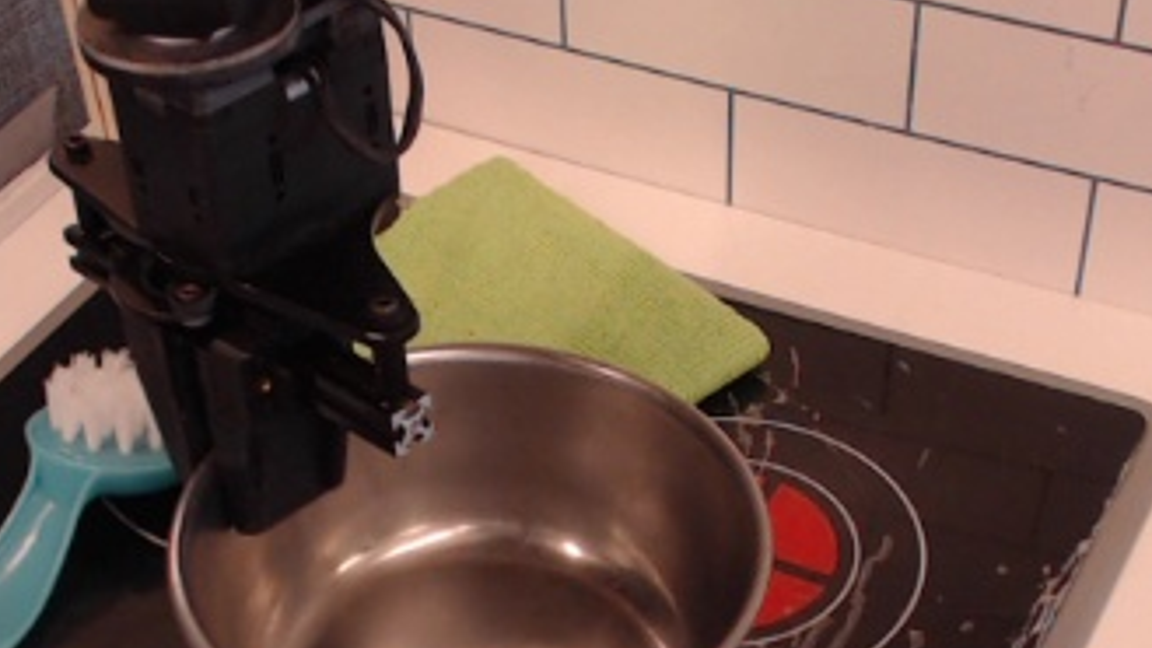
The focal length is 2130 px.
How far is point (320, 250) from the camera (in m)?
0.408
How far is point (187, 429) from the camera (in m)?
0.445
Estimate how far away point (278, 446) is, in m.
0.438
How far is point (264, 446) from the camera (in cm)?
42.3
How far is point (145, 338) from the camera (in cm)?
43.0
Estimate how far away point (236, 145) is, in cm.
39.1
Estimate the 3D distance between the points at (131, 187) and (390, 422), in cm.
6.9
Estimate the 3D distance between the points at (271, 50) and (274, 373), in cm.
6.4
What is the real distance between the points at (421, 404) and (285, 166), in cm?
5.1
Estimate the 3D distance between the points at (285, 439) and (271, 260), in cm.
4.6
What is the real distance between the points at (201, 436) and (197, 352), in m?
0.020
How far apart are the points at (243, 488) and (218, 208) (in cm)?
6.6
